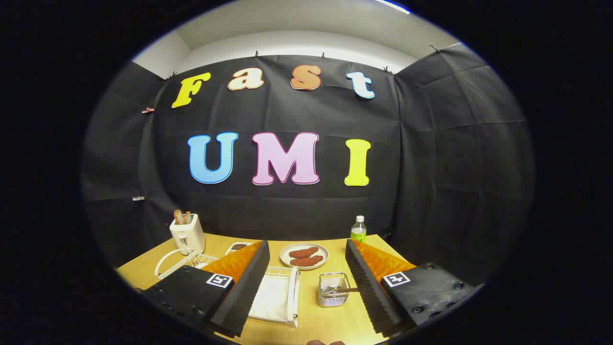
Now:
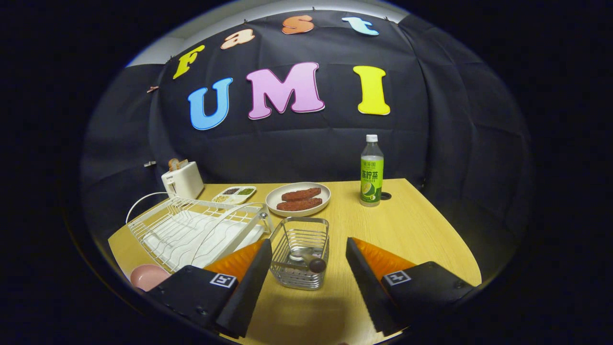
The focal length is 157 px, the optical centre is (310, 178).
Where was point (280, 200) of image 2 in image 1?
[289, 257]
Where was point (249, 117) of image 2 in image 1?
[252, 182]
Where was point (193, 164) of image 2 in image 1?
[196, 216]
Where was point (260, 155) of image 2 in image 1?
[260, 215]
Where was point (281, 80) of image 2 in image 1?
[285, 150]
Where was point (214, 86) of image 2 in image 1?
[218, 138]
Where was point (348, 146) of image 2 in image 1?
[333, 212]
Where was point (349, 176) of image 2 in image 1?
[334, 234]
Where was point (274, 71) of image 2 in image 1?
[279, 137]
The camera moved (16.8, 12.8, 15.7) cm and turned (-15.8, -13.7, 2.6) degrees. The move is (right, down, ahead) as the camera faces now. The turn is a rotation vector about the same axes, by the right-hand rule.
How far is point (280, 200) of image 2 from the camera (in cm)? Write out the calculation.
Same point in image 1: (289, 257)
Lens distortion: too large to triangulate
Estimated depth ≈ 49.4 cm
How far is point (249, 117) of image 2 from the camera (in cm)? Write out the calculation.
Same point in image 1: (252, 182)
Lens distortion: too large to triangulate
Estimated depth ≈ 62.8 cm
